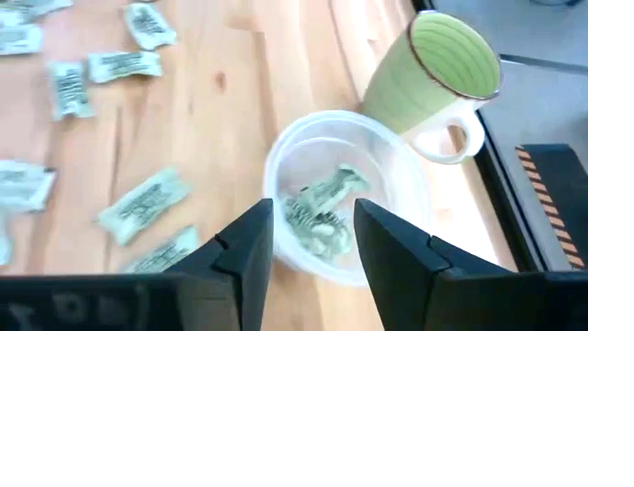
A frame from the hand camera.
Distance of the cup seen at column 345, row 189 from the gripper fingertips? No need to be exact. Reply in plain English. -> 114 mm away.
